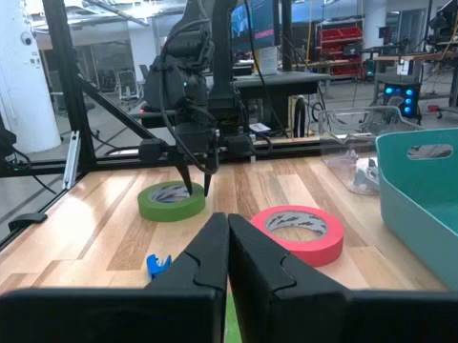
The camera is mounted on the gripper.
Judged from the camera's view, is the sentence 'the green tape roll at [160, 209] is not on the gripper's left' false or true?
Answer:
false
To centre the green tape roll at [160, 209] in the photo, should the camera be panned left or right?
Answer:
left
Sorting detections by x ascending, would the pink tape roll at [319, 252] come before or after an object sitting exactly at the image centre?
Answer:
after
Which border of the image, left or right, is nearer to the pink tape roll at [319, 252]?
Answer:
right
